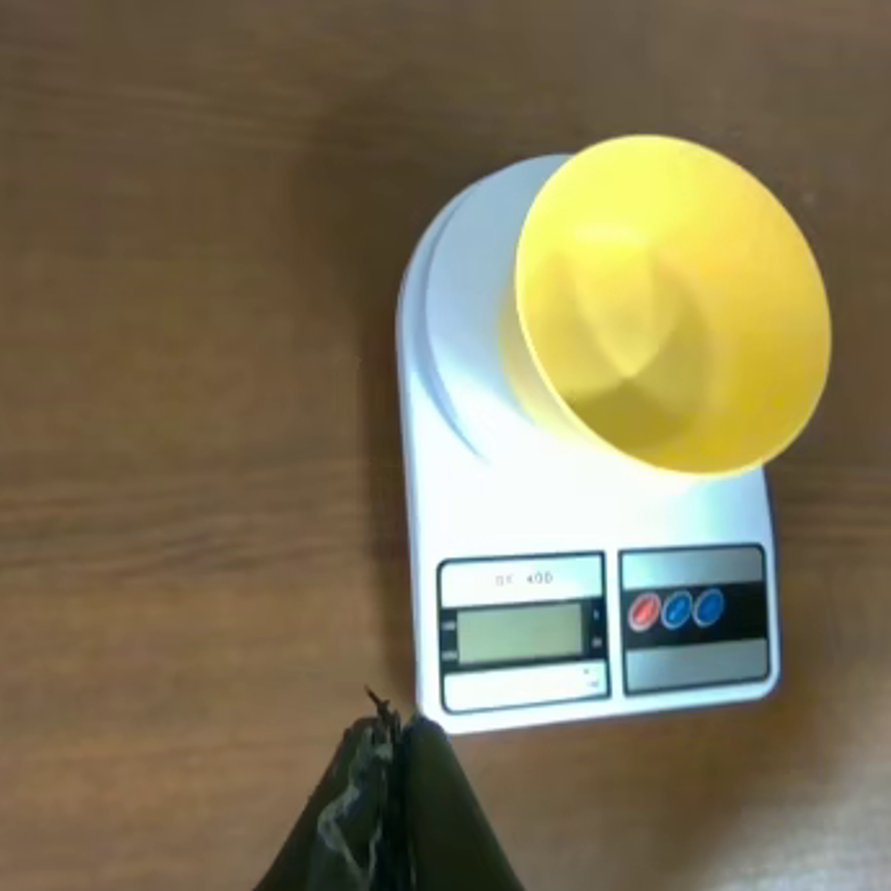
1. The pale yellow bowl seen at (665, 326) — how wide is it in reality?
I'd say 4.5 inches.
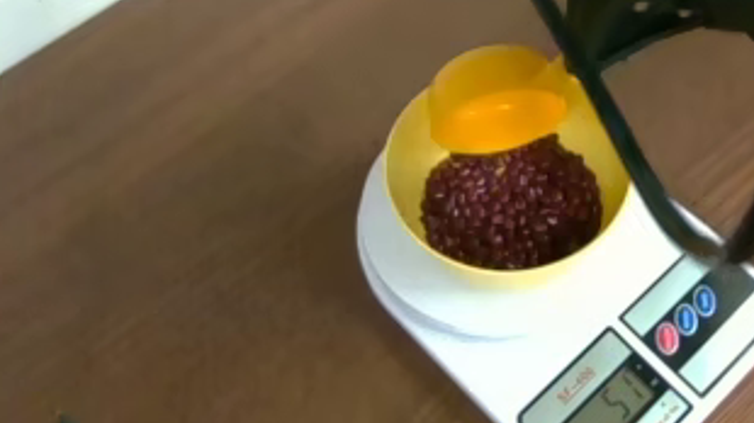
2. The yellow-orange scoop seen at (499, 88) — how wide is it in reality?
I'd say 2.5 inches.
